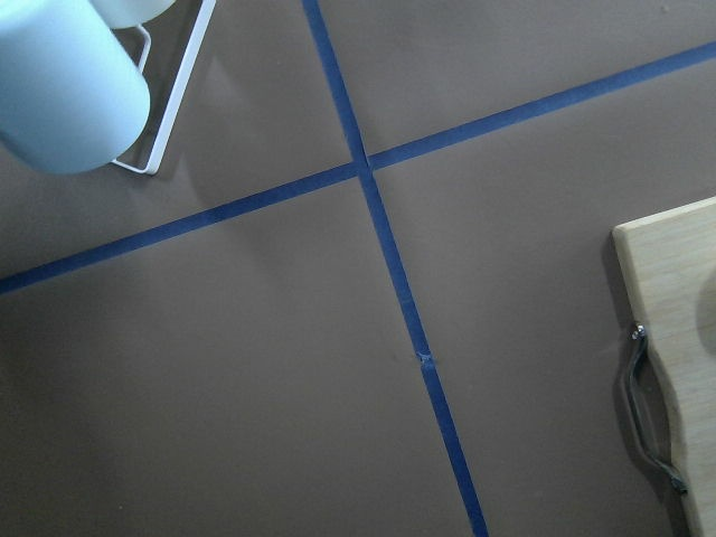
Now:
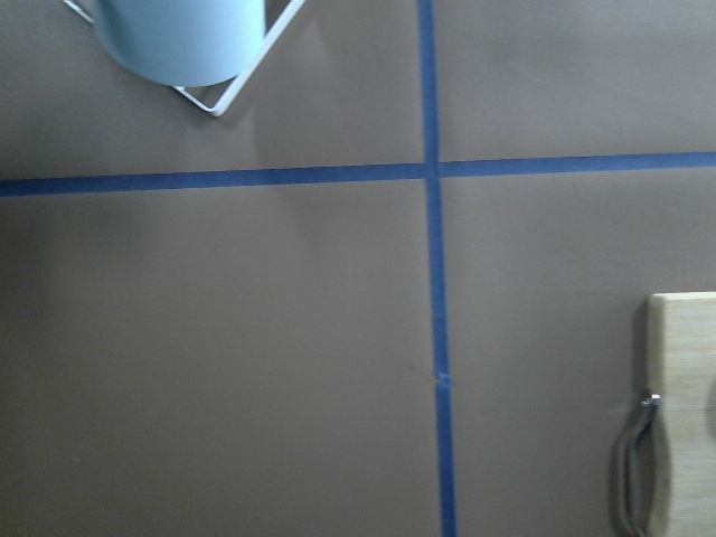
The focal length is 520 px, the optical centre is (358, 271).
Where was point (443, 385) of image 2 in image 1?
[429, 365]
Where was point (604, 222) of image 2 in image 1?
[546, 168]
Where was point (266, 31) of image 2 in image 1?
[170, 81]
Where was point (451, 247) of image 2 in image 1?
[401, 234]
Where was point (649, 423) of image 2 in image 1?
[643, 354]
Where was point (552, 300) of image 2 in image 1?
[513, 259]
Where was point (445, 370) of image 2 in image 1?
[427, 351]
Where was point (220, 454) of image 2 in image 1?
[242, 475]
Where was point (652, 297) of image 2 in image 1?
[614, 229]
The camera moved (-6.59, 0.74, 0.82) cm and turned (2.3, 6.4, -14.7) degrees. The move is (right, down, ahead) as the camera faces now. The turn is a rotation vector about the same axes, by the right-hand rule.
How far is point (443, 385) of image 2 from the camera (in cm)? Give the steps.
Match in image 1: (429, 365)
Lens distortion: small
Without the rotation = (429, 365) rotated by (-2.3, -6.4, 14.7) degrees = (343, 393)
Parallax in x = 343 - 443 = -100 px
Pixels from centre = 343 - 358 = -15 px
Depth = (focal length * move right - pixels from centre * move ahead) / parallax = (520 * (-6.59) - (-15) * 0.82) / (-100) = (-3426.8 - (-12.3)) / (-100) = -3414.5 / (-100) = 34.1 cm
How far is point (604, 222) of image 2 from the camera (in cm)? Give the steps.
Match in image 1: (546, 168)
Lens distortion: small
Without the rotation = (546, 168) rotated by (-2.3, -6.4, 14.7) degrees = (499, 234)
Parallax in x = 499 - 604 = -105 px
Pixels from centre = 499 - 358 = 141 px
Depth = (focal length * move right - pixels from centre * move ahead) / parallax = (520 * (-6.59) - 141 * 0.82) / (-105) = (-3426.8 - 115.62) / (-105) = -3542.42 / (-105) = 33.7 cm
